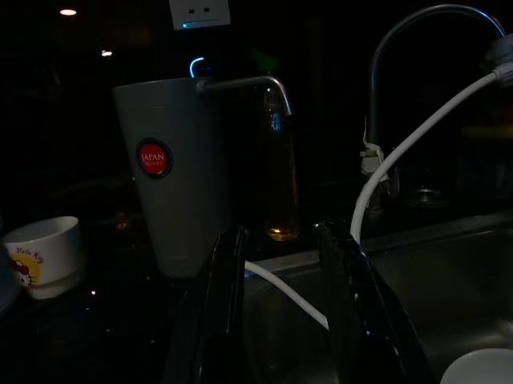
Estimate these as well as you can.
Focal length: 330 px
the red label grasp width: 1.3 inches.
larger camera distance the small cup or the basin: The basin.
